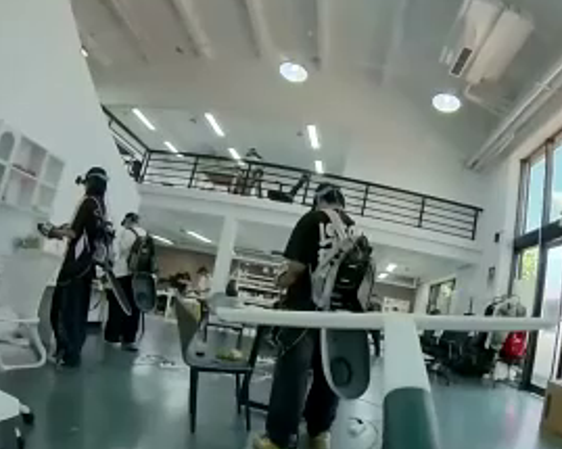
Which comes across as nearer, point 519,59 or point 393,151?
point 519,59

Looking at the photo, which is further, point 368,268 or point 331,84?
point 331,84

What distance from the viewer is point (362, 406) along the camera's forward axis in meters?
2.352

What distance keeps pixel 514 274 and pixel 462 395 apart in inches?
104.34

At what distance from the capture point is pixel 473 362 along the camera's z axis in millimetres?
3985

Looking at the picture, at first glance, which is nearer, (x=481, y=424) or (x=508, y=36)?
(x=481, y=424)

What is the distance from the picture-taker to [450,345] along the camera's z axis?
3.563 meters

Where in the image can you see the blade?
[356, 318]

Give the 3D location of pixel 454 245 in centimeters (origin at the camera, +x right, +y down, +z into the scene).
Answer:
(336.7, 31.6, 559.0)

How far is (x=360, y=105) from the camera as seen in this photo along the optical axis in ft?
23.052

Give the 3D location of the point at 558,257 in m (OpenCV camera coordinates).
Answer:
(3.752, 0.294, 3.199)

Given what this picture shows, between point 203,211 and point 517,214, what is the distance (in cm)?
614.9

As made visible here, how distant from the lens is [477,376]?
386.9 centimetres

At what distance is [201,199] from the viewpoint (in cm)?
704.9

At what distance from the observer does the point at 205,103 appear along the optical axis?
7.832 metres

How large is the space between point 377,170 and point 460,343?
4182 mm

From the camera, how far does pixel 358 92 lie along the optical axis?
7.021 m

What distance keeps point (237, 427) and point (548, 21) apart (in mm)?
5911
